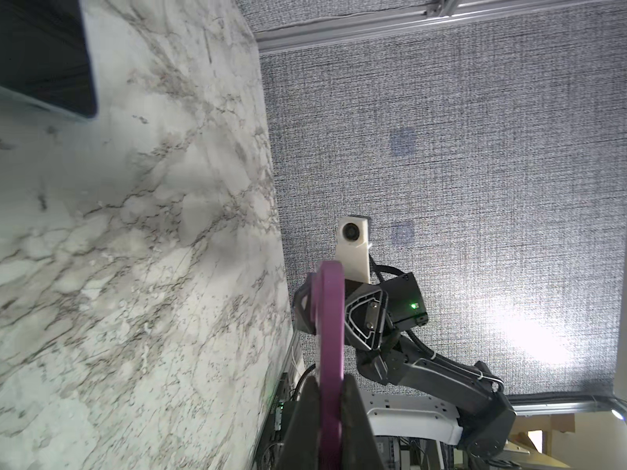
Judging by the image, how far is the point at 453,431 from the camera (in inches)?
17.30

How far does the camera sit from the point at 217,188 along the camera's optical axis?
367mm

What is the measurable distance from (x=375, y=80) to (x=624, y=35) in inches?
24.44

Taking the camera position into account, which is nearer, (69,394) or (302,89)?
(69,394)

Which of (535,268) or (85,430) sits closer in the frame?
(85,430)

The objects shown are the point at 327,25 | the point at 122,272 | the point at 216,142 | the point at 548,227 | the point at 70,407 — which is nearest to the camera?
the point at 70,407

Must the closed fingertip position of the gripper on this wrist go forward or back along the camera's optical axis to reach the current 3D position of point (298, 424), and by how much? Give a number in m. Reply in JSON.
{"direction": "back", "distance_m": 0.024}

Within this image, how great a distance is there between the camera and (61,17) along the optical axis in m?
0.17

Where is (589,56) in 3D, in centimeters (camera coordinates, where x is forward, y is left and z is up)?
(64.5, -69.7, 42.2)

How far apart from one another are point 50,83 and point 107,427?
0.655 ft

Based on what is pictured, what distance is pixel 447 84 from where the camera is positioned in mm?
677

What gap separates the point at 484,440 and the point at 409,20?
84.6cm

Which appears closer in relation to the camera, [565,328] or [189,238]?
[189,238]

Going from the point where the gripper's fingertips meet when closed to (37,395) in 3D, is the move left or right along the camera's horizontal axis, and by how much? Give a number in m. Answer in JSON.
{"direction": "left", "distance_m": 0.147}

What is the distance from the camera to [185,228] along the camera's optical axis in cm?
28.4

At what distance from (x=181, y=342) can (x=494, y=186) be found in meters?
0.79

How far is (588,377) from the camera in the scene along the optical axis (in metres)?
0.75

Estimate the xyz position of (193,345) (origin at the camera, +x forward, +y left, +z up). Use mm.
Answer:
(278, 125, -109)

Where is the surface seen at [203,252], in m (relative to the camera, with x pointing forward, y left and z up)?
(0.314, 0.128, -0.020)

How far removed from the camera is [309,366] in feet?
2.50

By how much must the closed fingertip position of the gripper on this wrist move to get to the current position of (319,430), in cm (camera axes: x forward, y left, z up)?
(-2.7, 0.1, 0.6)

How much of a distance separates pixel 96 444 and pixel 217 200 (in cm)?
25.7

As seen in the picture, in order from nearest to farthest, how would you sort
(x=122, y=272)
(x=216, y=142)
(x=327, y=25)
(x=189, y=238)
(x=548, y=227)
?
(x=122, y=272) → (x=189, y=238) → (x=216, y=142) → (x=327, y=25) → (x=548, y=227)

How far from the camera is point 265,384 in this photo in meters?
0.47

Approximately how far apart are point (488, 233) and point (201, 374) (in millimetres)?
762

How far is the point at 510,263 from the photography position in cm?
72.2

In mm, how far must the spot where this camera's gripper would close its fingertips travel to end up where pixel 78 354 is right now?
163
